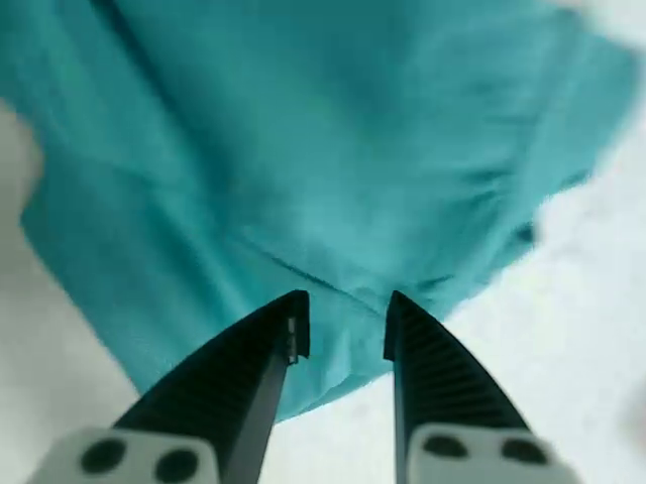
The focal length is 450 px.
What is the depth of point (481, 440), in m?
0.076
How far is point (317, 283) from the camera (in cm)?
16.8
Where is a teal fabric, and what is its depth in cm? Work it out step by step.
Pixel: (304, 151)
Edge pixels: (25, 209), (536, 209)
Apparent size = 536 - 25 = 511 px
Actual size ~ 17.6 cm
Depth = focal length * actual size / apparent size = 450 * 17.6 / 511 = 15.5 cm
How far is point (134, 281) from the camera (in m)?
0.167
